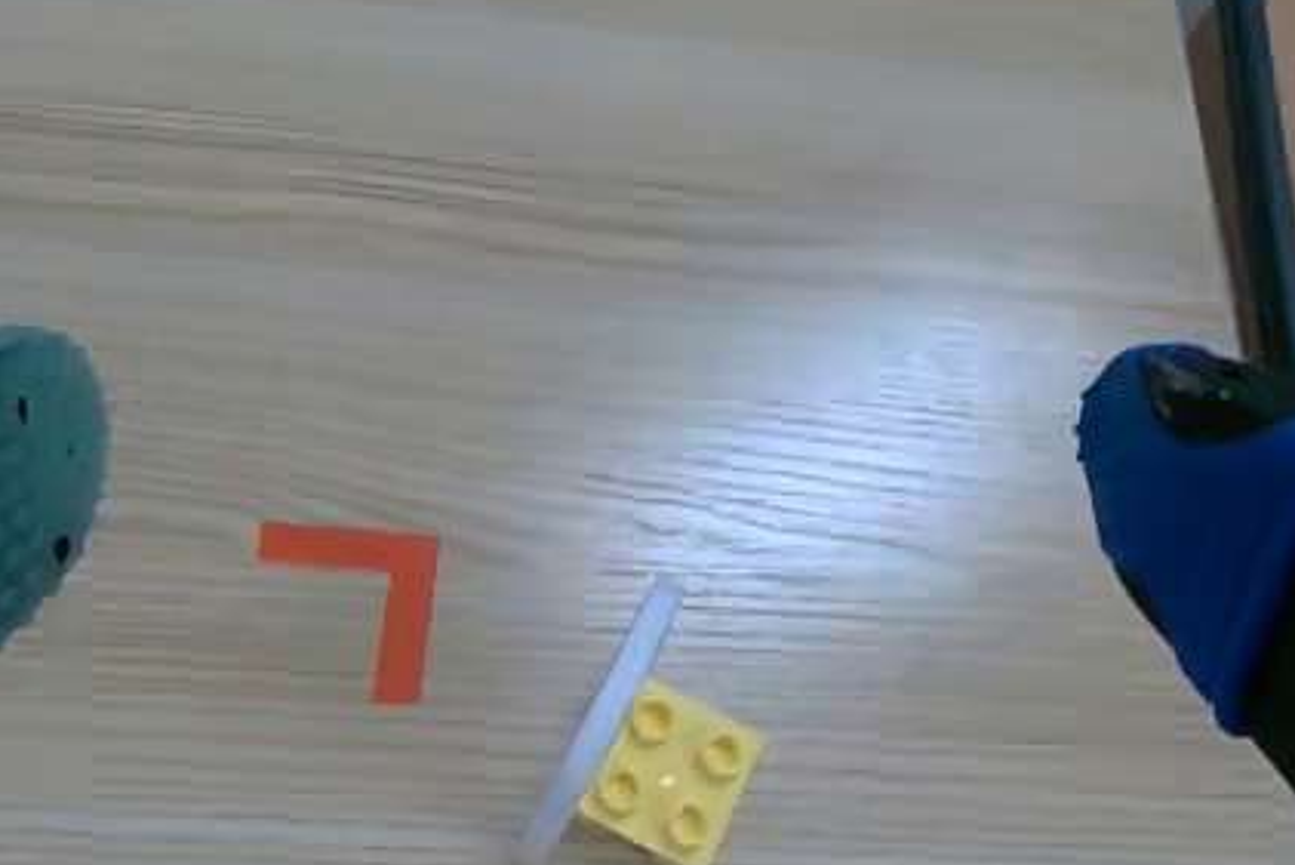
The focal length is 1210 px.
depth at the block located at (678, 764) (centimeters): 25.7
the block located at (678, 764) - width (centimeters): 2.9
